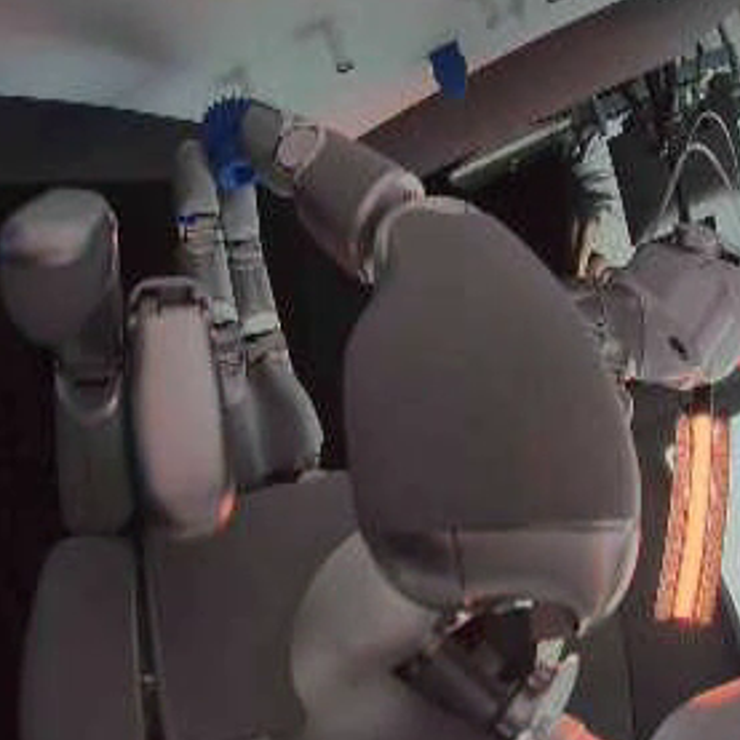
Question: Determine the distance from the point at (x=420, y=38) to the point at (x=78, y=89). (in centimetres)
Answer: 16.2 cm

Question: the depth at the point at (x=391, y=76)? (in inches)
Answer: 7.1 in

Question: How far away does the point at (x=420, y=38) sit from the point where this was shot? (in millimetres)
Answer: 152 mm

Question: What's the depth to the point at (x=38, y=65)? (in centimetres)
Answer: 6.0 cm

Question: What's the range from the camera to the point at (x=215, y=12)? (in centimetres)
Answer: 8.2 cm

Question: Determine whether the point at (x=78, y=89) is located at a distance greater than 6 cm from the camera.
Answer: yes

